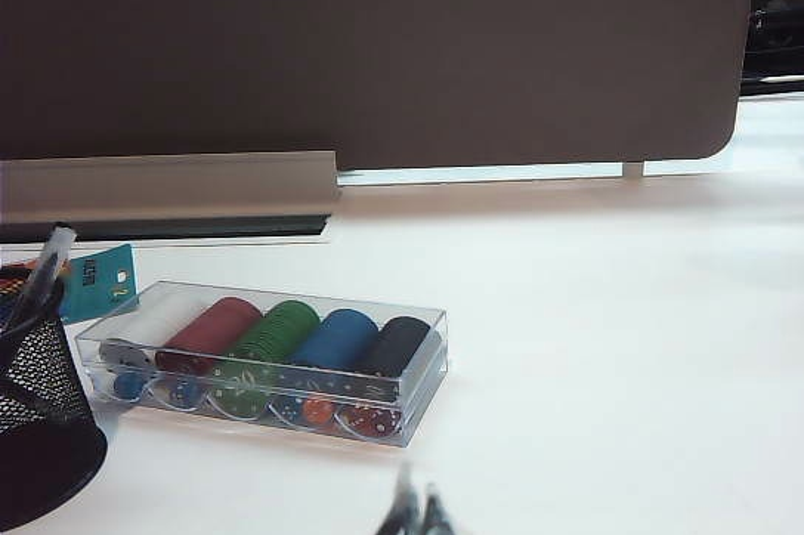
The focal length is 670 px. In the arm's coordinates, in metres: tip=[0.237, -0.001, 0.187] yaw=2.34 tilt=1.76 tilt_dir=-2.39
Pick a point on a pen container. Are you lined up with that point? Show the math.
Pen container: pixel (37, 402)
Going straight down, the gripper lands: below the image
Offset right in the image ≈ -0.206 m
Offset up in the image ≈ 0.188 m
Image right, in the arm's axes = (cos(yaw), sin(yaw)) = (cos(2.34), sin(2.34)) = (-0.696, 0.718)
Image up, in the arm's axes = (-sin(yaw), cos(yaw)) = (-0.718, -0.696)
Move = offset right × image right + offset up × image up = -0.206 × (-0.696, 0.718) + 0.188 × (-0.718, -0.696) = (0.008, -0.279) m
Goal = tip + move = (0.237, -0.001) + (0.008, -0.279) = (0.245, -0.280) m
Distance to move = √(0.008² + (-0.279)²) = 0.279 m
Lined up (within 0.02 m)? 0.279 ≥ 0.02, so no
